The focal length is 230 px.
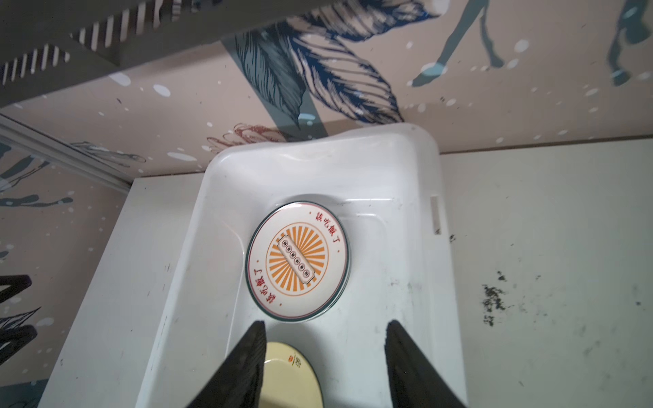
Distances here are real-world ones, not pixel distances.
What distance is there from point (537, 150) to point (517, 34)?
18.7 centimetres

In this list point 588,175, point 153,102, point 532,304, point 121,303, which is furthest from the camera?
point 121,303

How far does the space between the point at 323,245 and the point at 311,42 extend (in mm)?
267

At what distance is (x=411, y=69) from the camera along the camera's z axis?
0.957ft

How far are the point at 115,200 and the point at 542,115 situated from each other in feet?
3.208

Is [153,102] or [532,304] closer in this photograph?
[532,304]

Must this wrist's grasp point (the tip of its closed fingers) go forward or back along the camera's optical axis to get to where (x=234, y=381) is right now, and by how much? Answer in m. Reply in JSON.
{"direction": "back", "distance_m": 0.031}

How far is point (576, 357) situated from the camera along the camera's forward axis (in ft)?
0.849

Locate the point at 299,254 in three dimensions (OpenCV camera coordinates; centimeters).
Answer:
(-4.3, 8.3, 38.2)

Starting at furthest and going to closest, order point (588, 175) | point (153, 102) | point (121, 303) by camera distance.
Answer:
point (121, 303)
point (153, 102)
point (588, 175)

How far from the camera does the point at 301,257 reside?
1.242 ft

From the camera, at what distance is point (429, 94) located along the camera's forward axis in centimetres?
31.8

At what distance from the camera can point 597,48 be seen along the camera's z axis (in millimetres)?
242

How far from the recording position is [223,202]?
0.358 m

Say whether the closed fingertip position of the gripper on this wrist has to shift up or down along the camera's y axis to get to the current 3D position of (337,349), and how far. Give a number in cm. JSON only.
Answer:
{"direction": "down", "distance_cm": 15.3}

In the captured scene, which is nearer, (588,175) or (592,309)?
(592,309)

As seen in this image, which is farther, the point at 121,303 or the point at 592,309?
the point at 121,303

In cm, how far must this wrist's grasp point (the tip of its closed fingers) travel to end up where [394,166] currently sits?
25.2

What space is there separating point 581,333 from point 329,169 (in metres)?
0.354

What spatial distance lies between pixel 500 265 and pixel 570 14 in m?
0.266

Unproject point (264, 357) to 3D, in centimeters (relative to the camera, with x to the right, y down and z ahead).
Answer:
(-2.5, 6.0, 9.3)

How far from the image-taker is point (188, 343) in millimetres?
293

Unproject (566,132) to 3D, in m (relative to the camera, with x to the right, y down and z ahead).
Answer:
(0.359, -0.095, 0.341)

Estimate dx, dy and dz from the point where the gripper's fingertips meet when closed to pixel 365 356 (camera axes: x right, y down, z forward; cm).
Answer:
(5.7, 15.4, 22.7)

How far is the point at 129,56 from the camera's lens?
128 mm

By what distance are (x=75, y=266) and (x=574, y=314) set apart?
97.7 cm

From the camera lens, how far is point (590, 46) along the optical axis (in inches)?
9.49
